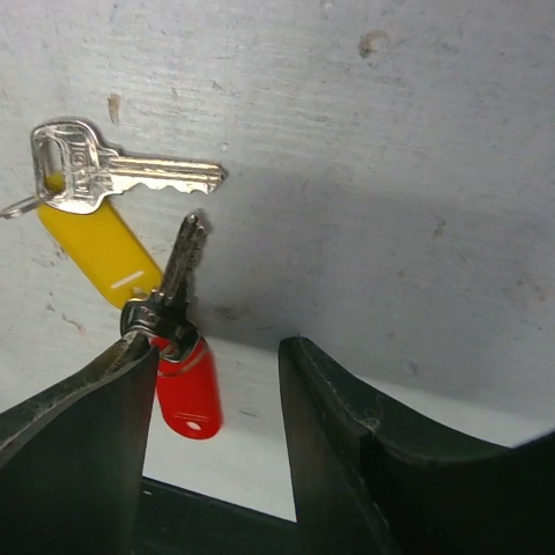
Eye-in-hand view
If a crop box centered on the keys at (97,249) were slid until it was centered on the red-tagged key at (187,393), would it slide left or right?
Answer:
Right
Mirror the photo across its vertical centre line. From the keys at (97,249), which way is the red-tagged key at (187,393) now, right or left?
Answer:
Left
